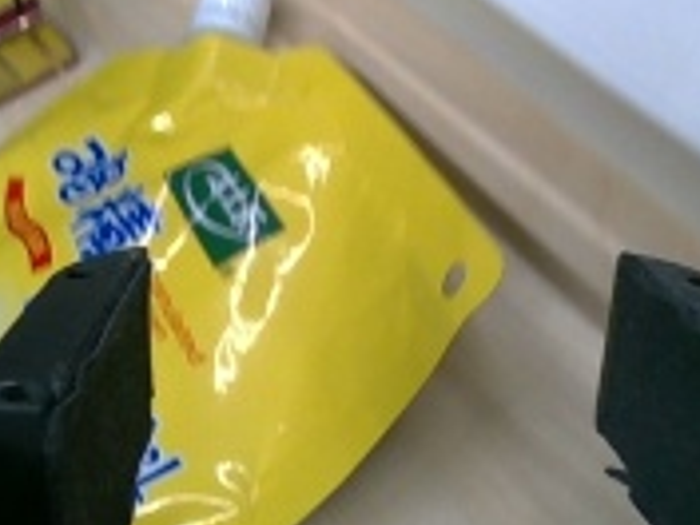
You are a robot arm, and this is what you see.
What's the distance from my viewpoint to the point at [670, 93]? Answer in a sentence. The distance between the lens and the point at [670, 93] is 20.5 cm.
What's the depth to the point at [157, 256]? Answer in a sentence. The depth of the point at [157, 256] is 20.2 cm.
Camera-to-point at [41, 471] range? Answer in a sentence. In this image, the depth of the point at [41, 471] is roughly 6.8 cm.
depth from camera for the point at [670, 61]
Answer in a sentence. The point at [670, 61] has a depth from the camera of 20.9 cm.
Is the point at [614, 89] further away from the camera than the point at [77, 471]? yes
